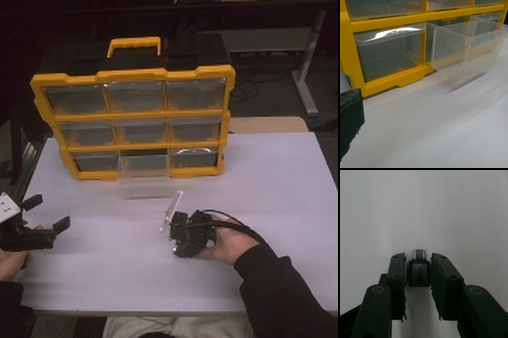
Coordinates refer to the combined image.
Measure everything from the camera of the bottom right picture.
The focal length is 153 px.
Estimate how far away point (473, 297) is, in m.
0.061
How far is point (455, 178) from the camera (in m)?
0.119
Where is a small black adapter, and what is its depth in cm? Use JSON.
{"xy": [419, 272], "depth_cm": 9.0}
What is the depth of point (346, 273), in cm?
11.5
